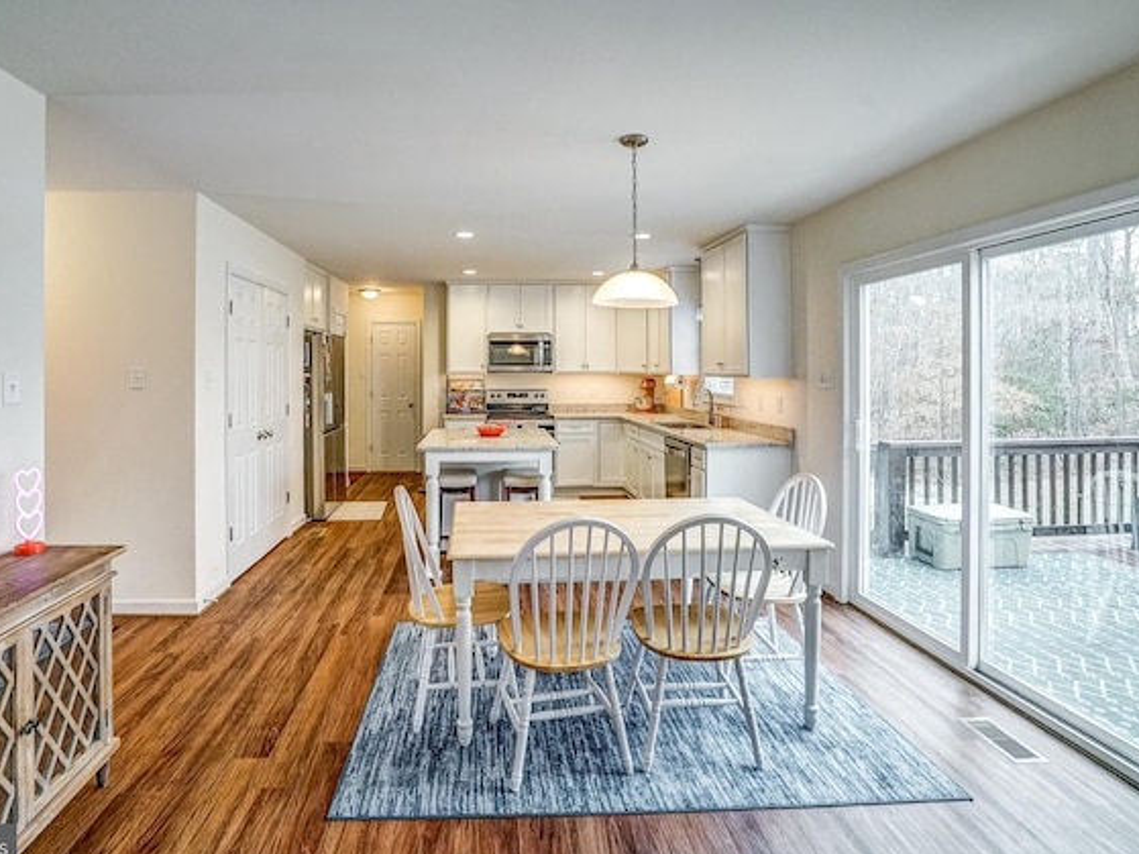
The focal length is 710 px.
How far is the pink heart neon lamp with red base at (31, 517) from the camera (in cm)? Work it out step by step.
Edge pixels: (30, 467), (29, 556)
True size ≈ 29.6 cm
Apparent size = sqrt((30 - 29)^2 + (556 - 467)^2) = 89 px
Depth = focal length * true size / apparent size = 710 * 29.6 / 89 = 236.1 cm
